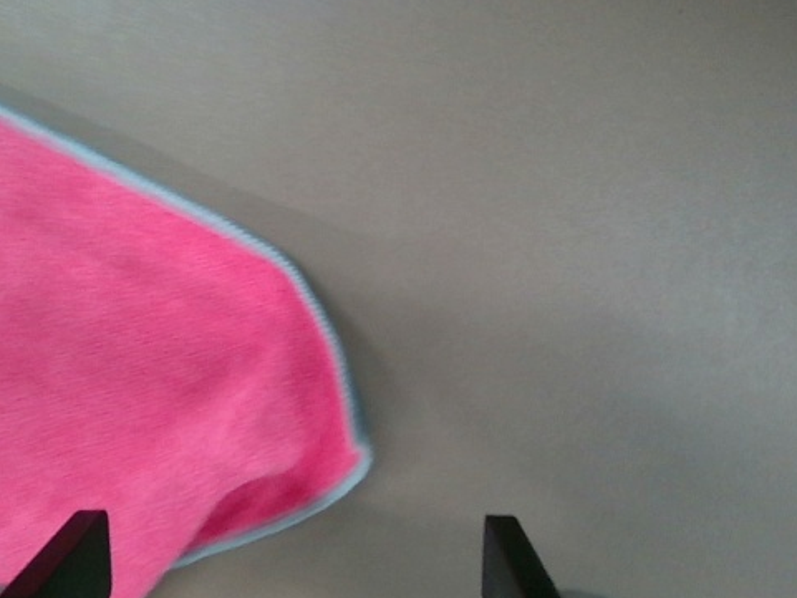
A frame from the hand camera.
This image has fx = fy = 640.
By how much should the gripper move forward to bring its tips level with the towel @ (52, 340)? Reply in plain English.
The approach depth from the fingertips to the towel @ (52, 340) is about 6.2 cm.

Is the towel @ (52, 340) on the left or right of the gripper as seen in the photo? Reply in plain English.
With the gripper as reference, the towel @ (52, 340) sits to the left.

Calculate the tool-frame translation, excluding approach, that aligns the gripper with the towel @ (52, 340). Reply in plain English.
To center the towel @ (52, 340) on the tool axis, the gripper moves 9.0 cm left and 3.7 cm up.

